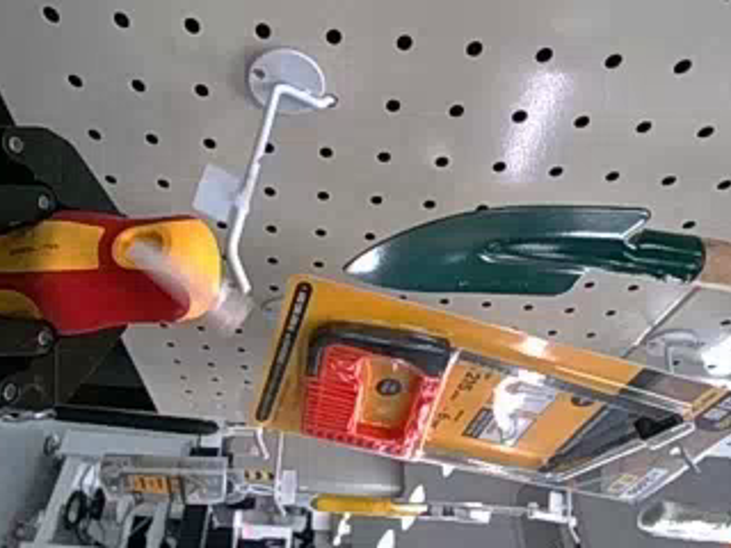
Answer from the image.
Pixel x=608, y=53 has a depth from the camera of 209 mm.
The actual distance between pixel x=608, y=53 and pixel x=268, y=254 is close to 203 mm.
In camera coordinates, pixel x=629, y=204 has a depth of 273 mm.
The z-distance from the camera to pixel x=69, y=55 is 205 mm.
Given pixel x=405, y=334 and pixel x=149, y=387, the farther one from the lens is pixel x=149, y=387.
The direct distance between pixel x=629, y=204 and pixel x=42, y=81 works out to 298 mm.
The estimated depth of pixel x=268, y=254 from the camera is 305 mm.
Pixel x=42, y=81 has a depth from the camera of 213 mm.
